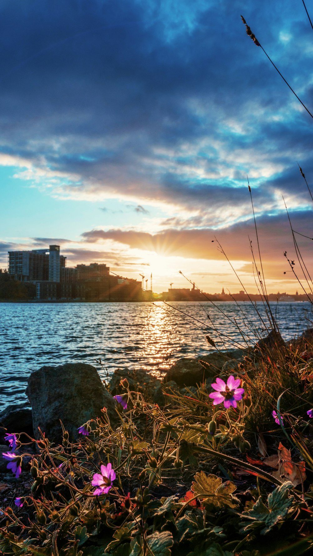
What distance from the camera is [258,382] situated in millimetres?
2889

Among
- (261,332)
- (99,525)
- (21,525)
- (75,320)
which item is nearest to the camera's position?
(99,525)

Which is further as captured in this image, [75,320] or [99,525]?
[75,320]

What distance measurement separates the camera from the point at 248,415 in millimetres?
2426

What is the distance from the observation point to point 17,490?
259 centimetres

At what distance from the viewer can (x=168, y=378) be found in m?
7.14

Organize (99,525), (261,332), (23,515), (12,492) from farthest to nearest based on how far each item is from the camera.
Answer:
(261,332) > (12,492) > (23,515) > (99,525)

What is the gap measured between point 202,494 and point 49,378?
3.62 metres

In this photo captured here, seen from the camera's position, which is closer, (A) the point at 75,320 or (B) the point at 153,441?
(B) the point at 153,441

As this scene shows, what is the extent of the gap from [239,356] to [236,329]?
15.4m

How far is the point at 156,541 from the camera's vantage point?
1204 mm

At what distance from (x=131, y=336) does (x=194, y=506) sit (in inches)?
1070

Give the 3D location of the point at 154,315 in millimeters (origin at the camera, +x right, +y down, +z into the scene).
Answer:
(-599, 9545, 79688)

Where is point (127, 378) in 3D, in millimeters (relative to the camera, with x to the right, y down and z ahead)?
(-579, 2033, 6309)

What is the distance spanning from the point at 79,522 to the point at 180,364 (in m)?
5.84

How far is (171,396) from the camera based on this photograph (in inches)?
112

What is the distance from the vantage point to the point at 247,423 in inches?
96.3

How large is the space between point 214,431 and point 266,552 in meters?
0.48

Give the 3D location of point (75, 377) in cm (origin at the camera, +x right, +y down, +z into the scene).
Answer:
(-115, 142, 444)

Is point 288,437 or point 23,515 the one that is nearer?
point 288,437

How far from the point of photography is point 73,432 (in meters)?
3.94

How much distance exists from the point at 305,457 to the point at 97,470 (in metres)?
1.29

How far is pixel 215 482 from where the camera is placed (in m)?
1.56
